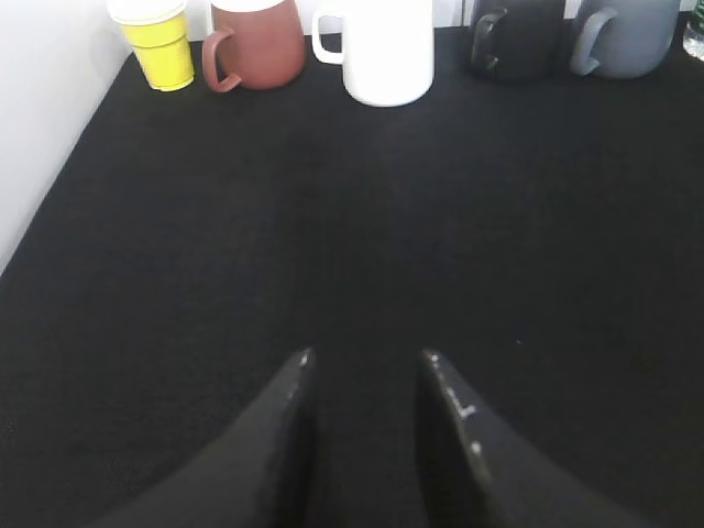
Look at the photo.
Left of the end effector or right of it, where's the white cup? right
What is the forward (approach-axis) distance from the jaw tips to the white cup, in cm? A rough figure will do. ~42 cm
For the tool to point directly at the white cup, does it move up or down in the camera picture? up
